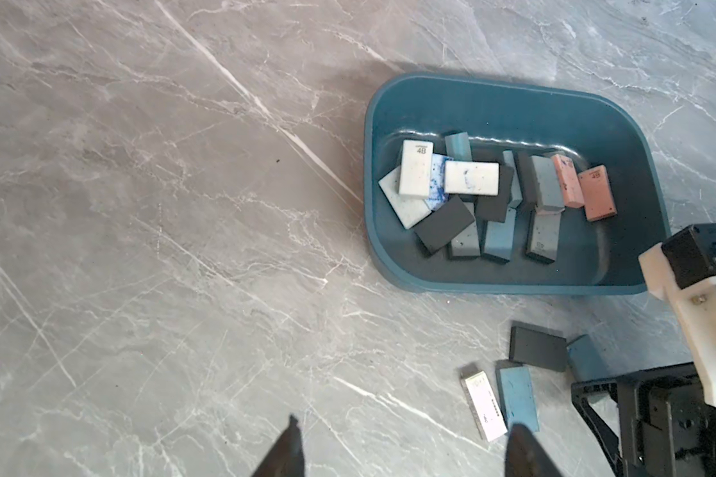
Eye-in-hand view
To drag a selection box from the center of the white eraser at (470, 178) to the center of the blue eraser at (513, 376) in top-origin pixel coordinates, would the y displacement be positive or negative?
A) negative
B) positive
B
Which half of the frame is the worse place to drop a tool that must not touch the white eraser at (470, 178), left or right?
A) right
B) left
A
Compared with the spot now at the image centre, does the blue eraser at (513, 376) slip out of the picture earlier or later when the camera turns left?
A) earlier
B) later
A
